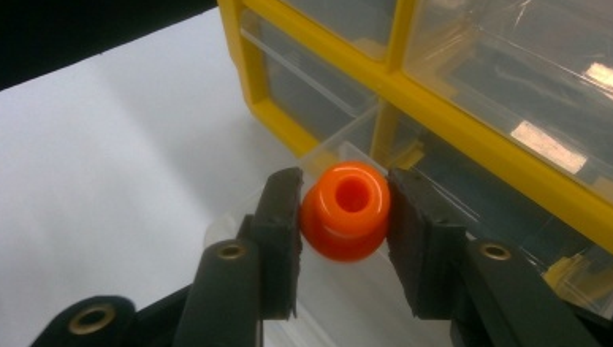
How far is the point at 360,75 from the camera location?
17.3 centimetres

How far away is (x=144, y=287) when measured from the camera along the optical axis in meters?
0.227

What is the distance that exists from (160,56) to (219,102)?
0.350ft

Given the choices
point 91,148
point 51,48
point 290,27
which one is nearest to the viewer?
point 290,27

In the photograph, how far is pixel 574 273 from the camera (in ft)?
0.434

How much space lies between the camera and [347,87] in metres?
0.187

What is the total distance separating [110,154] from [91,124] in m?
0.047

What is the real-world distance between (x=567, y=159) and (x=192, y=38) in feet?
1.269

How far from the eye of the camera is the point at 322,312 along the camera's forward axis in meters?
0.214

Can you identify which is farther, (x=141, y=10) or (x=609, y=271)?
(x=141, y=10)

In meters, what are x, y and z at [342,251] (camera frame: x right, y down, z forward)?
(0.009, 0.019, 0.086)

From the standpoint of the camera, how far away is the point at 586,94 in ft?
0.366

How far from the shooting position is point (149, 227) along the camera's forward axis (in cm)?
25.3

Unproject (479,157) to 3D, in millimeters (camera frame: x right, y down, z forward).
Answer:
(73, -7, 144)

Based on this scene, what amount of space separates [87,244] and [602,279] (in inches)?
11.49

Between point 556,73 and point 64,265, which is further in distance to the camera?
point 64,265

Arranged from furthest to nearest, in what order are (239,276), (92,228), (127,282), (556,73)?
(92,228)
(127,282)
(556,73)
(239,276)

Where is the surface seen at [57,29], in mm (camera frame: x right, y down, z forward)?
(-257, -149, 357)

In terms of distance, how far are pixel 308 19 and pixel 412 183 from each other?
5.62 inches

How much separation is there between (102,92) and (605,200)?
393mm

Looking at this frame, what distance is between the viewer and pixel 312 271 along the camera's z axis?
230mm

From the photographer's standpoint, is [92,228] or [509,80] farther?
[92,228]

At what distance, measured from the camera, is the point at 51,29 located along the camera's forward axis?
1.163ft
